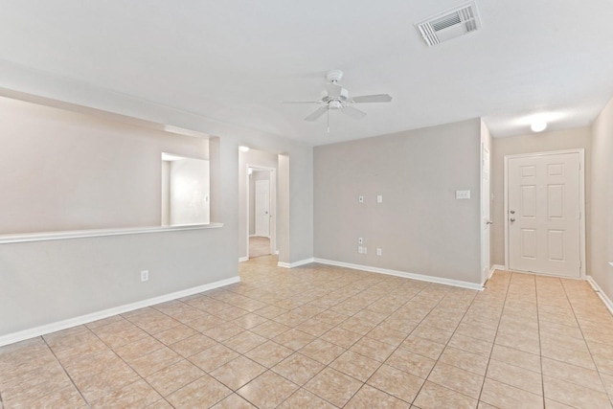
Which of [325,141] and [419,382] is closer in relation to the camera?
[419,382]

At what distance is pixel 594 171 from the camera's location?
4113mm

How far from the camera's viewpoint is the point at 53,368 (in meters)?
2.13

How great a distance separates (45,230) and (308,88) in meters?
3.74

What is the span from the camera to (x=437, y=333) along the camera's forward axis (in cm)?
269

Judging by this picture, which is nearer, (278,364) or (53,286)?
(278,364)

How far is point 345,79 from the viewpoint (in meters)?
2.73

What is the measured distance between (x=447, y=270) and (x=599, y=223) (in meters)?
2.02

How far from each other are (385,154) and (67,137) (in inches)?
183

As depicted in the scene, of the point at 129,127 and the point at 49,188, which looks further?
the point at 129,127

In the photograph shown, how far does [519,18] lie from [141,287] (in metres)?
4.26

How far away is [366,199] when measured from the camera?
17.0 ft

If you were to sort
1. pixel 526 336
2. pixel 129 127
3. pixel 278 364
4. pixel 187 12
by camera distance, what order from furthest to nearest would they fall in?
pixel 129 127 > pixel 526 336 > pixel 278 364 > pixel 187 12

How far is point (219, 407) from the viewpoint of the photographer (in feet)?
5.65

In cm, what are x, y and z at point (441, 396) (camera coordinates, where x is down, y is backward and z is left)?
(121, -182, -85)

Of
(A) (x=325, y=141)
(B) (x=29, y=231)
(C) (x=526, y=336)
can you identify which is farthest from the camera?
(A) (x=325, y=141)

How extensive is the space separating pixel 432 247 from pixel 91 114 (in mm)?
4757

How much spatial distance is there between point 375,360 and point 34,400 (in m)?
2.26

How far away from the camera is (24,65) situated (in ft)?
8.18

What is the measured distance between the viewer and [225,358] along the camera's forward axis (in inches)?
88.9

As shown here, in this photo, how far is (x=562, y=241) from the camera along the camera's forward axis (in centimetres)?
463

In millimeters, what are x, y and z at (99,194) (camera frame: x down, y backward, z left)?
(-136, -4078, 2935)

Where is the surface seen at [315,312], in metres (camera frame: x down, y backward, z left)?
(1.20, -3.20, -0.10)
